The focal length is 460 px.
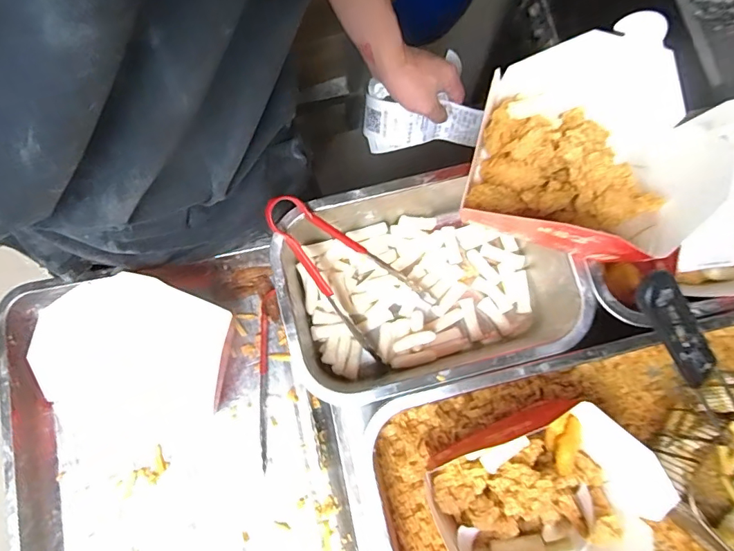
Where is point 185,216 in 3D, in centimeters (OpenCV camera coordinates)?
(-17.7, -5.7, 44.2)

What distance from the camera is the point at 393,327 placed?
1.803 ft

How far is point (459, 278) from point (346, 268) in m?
0.140

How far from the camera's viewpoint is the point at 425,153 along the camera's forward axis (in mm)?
1377

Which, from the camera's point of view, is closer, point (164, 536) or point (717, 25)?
point (164, 536)

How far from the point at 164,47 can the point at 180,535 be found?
1.815 ft

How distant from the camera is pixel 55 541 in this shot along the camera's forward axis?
21.06 inches

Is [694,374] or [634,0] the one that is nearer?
[694,374]

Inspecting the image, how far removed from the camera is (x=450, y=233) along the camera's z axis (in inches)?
23.05

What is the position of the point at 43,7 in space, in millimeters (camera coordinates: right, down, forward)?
(-130, -108, 181)

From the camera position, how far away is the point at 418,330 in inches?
21.31

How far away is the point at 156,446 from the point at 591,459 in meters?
0.511

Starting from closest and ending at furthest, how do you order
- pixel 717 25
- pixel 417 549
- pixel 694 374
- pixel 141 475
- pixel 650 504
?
1. pixel 694 374
2. pixel 650 504
3. pixel 417 549
4. pixel 141 475
5. pixel 717 25

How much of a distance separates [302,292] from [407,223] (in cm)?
15.6

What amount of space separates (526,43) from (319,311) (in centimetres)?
94.5

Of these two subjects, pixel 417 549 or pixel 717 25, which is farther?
pixel 717 25

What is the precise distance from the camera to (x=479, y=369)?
0.465 metres

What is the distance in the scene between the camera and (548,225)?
1.257 ft

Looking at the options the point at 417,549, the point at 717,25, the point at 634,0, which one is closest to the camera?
the point at 417,549

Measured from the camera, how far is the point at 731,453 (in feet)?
1.772

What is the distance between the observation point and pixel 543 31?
1.071m

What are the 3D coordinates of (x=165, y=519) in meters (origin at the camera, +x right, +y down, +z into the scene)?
(-0.247, 0.299, 0.558)

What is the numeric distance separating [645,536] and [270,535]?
0.406 m
